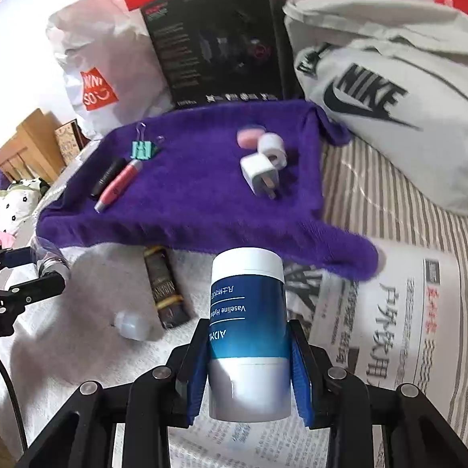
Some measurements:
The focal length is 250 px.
distance from the white roll at x=269, y=143 to the white bottle at x=249, y=346 is roughly 201 mm
The real-world width of the white bottle at x=249, y=346 is close to 34 mm.
